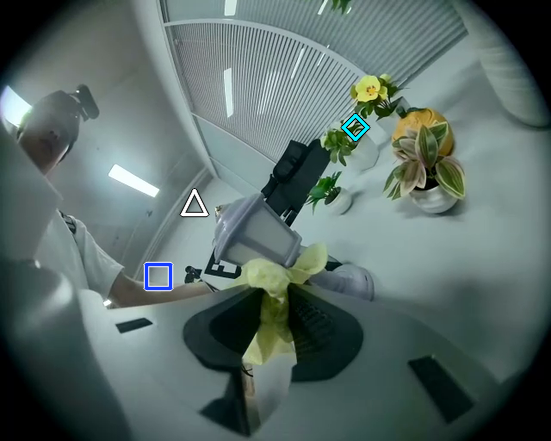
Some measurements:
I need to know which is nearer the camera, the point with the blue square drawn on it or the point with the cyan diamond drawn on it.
The point with the cyan diamond drawn on it.
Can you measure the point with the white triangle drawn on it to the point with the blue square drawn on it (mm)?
Roughly 2488 millimetres.
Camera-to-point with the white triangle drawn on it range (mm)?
Roughly 3283 millimetres.
